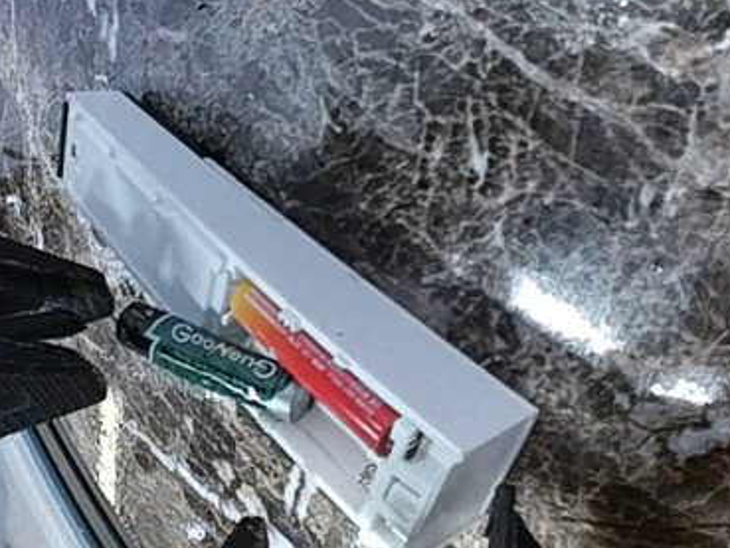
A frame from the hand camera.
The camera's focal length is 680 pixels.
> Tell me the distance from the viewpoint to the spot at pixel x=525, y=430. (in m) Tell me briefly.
The spot at pixel x=525, y=430 sits 0.106 m from the camera.
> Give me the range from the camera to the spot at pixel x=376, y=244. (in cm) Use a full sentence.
The spot at pixel x=376, y=244 appears at a camera distance of 12.8 cm.
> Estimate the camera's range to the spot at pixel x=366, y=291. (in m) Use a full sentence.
The z-distance from the camera to the spot at pixel x=366, y=291 is 0.124 m.
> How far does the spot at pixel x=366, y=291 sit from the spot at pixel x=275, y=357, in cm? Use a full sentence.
A straight line from the spot at pixel x=275, y=357 to the spot at pixel x=366, y=291 would be 2.0 cm long.
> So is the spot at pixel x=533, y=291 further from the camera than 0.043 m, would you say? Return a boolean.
True
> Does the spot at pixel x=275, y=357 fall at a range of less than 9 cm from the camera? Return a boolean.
False
